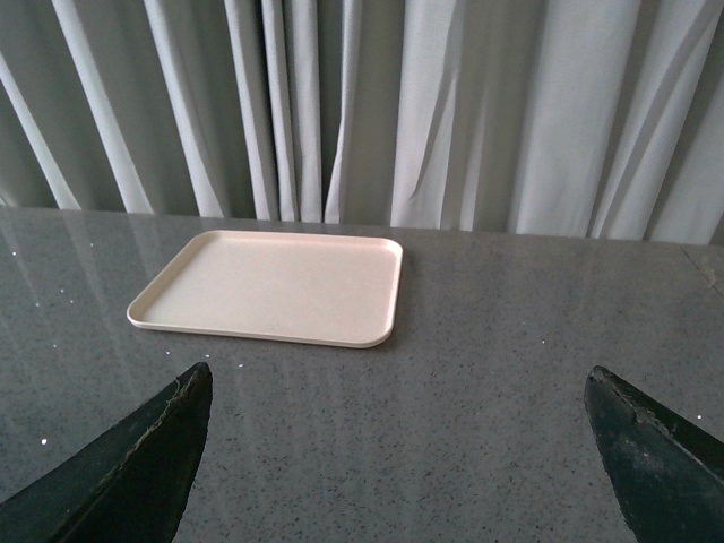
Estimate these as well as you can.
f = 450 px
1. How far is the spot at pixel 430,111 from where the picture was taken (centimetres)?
around 57.2 cm
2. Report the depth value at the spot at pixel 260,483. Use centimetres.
around 34.4 cm
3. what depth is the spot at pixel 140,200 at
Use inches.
around 30.1 in
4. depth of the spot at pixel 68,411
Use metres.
around 0.406 m
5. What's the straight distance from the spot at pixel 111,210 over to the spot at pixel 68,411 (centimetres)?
around 51.3 cm
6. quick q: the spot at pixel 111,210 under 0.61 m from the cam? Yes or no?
no
